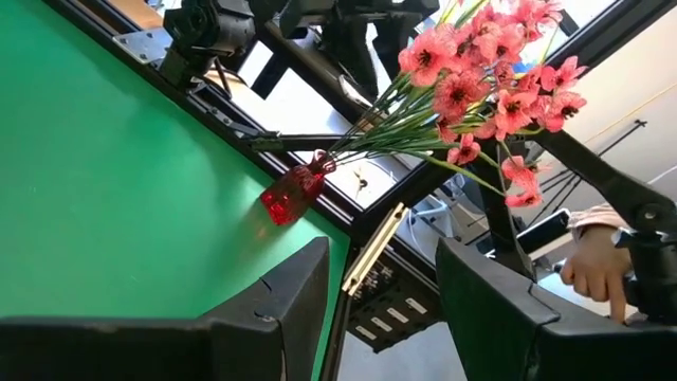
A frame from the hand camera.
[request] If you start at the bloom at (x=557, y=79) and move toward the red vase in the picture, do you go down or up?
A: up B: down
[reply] B
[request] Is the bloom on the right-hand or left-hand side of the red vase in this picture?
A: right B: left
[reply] A
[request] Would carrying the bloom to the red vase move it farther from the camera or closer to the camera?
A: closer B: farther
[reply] B
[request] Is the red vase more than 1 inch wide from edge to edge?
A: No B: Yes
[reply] B
